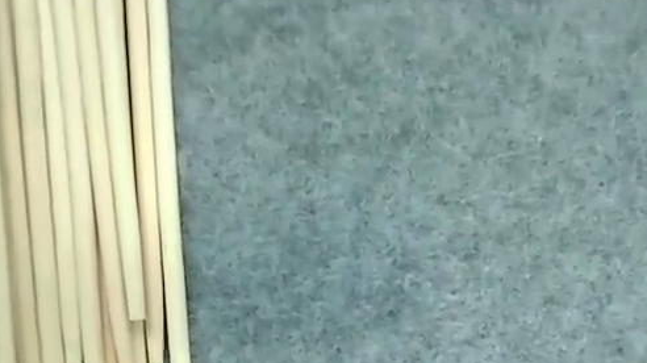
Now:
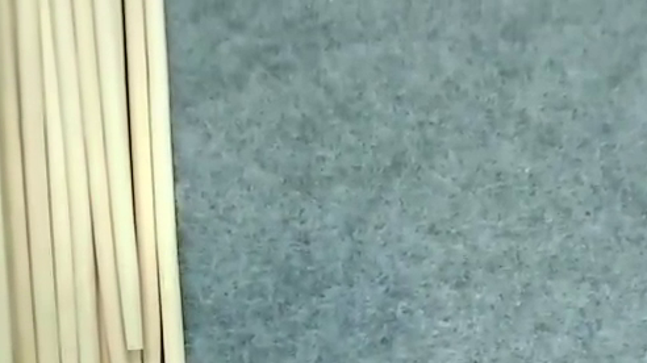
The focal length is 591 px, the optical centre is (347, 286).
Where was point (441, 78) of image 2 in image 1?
[452, 41]
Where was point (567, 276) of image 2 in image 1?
[579, 249]
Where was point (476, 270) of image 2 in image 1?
[486, 241]
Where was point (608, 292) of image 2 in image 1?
[619, 266]
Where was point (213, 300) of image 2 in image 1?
[216, 271]
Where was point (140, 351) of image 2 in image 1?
[142, 322]
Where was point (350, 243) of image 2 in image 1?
[357, 214]
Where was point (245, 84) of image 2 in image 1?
[249, 47]
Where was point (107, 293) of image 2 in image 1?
[108, 263]
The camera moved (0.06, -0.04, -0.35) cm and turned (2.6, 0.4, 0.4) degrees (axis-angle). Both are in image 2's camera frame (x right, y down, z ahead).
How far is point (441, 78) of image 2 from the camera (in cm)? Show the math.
Same point in image 1: (452, 41)
Lens distortion: small
Corrected for the turn = (452, 41) rotated by (-2.6, -0.4, -0.4) degrees = (444, 71)
Shift in y = 71 - 78 = -7 px, too small to triangulate
Depth by eye ≈ 18.5 cm
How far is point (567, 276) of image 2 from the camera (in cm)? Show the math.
Same point in image 1: (579, 249)
Lens distortion: small
Corrected for the turn = (579, 249) rotated by (-2.6, -0.4, -0.4) degrees = (574, 274)
Shift in x = 574 - 567 = 7 px, too small to triangulate
Depth by eye ≈ 18.8 cm
